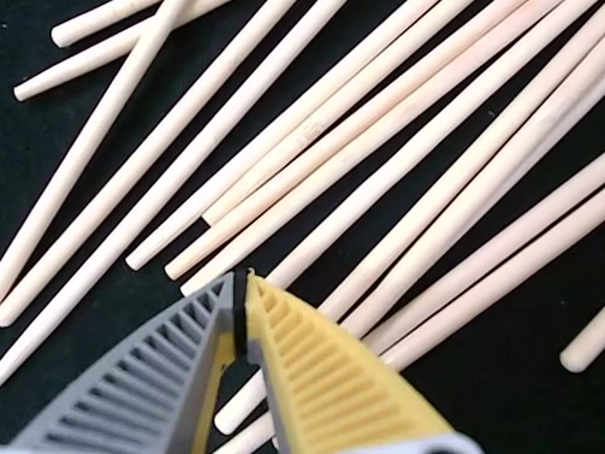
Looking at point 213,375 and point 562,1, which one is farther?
point 562,1

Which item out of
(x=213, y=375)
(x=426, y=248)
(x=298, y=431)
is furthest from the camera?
(x=426, y=248)

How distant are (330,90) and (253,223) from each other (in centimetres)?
4.0

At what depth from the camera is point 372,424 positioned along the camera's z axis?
86 millimetres

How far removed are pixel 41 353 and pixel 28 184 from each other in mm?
47

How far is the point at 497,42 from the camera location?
13.7 centimetres

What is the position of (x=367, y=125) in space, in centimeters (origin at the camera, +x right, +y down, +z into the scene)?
(1.6, -2.6, 13.9)

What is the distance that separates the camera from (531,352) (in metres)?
0.134

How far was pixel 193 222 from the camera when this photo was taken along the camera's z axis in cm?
14.2

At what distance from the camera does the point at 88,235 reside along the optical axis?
143mm

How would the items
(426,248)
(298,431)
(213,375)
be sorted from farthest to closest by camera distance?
(426,248) → (213,375) → (298,431)

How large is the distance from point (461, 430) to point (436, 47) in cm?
9.4

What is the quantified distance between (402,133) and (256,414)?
80mm

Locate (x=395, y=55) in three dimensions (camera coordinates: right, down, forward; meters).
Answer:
(0.024, -0.044, 0.140)

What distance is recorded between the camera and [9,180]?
151 mm

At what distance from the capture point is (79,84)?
152mm

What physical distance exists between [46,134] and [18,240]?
32 mm

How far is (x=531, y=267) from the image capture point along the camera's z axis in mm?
132

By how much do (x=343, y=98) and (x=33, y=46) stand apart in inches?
3.65

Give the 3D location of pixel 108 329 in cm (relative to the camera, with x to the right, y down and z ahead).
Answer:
(-5.2, 2.7, 14.4)

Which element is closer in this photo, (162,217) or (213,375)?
(213,375)

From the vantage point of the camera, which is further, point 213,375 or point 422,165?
point 422,165

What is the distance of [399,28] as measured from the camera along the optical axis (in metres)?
0.141
